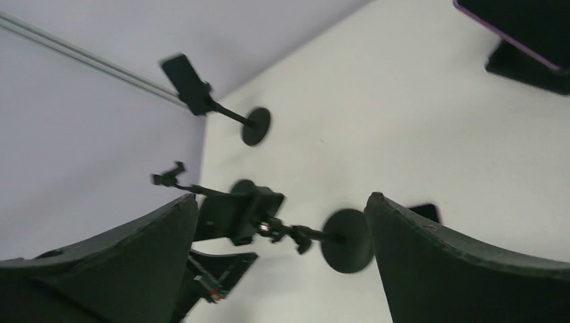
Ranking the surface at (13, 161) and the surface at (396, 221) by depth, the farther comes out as the surface at (13, 161).
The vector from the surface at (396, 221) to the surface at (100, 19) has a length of 35 in.
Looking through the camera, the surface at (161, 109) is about 38 in away.
